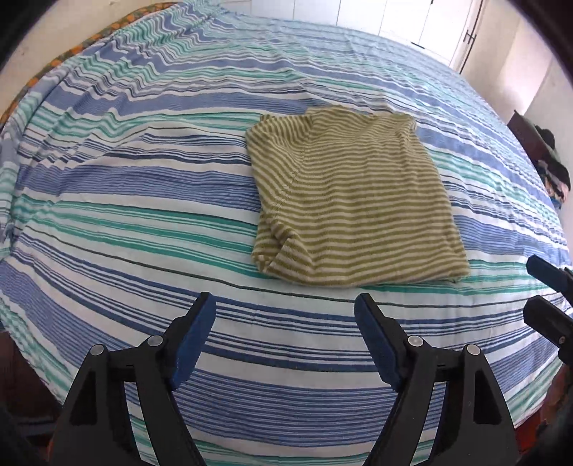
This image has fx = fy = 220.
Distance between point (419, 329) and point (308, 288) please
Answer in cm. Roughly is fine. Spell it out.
twelve centimetres
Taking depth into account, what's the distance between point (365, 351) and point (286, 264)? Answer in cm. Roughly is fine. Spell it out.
eleven centimetres
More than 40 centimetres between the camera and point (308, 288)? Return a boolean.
false
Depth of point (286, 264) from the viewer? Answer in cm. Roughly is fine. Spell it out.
nineteen centimetres
